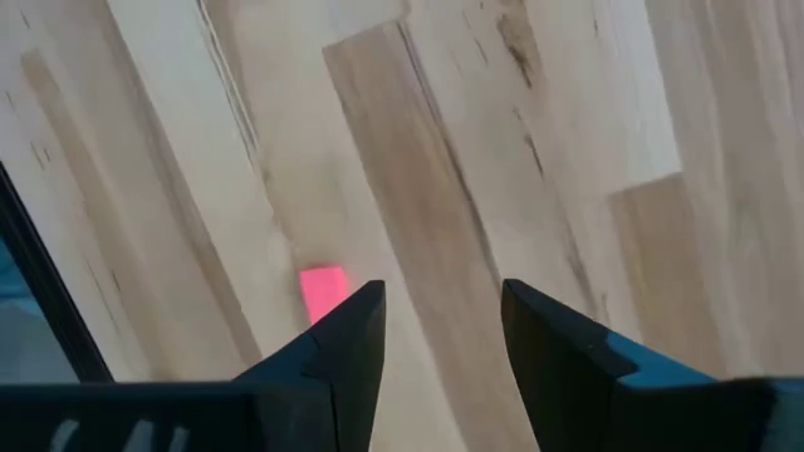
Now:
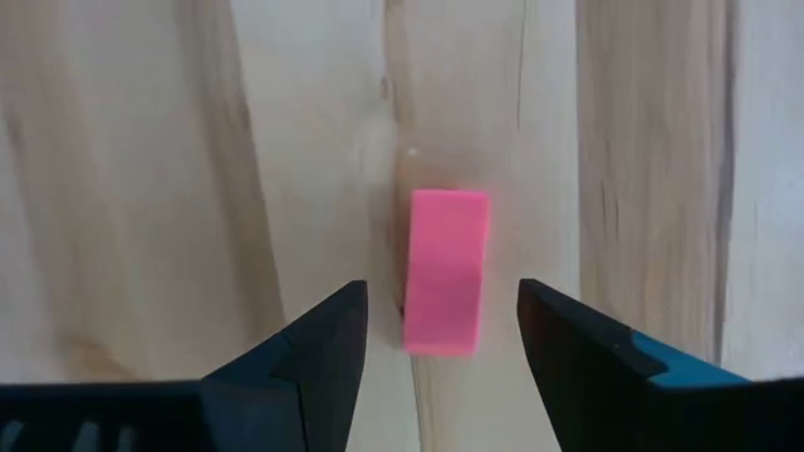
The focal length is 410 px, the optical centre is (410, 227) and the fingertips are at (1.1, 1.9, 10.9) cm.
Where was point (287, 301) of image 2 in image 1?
[260, 344]
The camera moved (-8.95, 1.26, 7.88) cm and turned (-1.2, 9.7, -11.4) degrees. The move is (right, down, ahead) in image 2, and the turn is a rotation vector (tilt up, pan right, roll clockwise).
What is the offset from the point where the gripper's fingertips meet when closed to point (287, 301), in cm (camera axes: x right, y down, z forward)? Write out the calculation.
Same point in image 1: (260, 344)
Lens distortion: small
Without the rotation = (260, 344) rotated by (1.2, -9.7, 11.4) degrees = (155, 303)
Disparity in x = 155 - 287 = -132 px
Pixels from centre = 155 - 410 = -255 px
Depth = (focal length · move right - pixels from centre · move ahead) / disparity = (410 · (-8.95) - (-255) · 7.88) / (-132) = (-3669.5 - (-2009.4)) / (-132) = -1660.1 / (-132) = 12.6 cm
Right of the camera = (x - centre x) · depth / focal length = (287 - 410) · 12.6 / 410 = -3.8 cm
Down from the camera = (y - centre y) · depth / focal length = (301 - 227) · 12.6 / 410 = 2.3 cm
Offset = (right, down, depth) - fingertips = (-3.8, 2.3, 12.6) - (1.1, 1.9, 10.9) = (-4.9, 0.4, 1.7) cm
Between the fingers? maybe
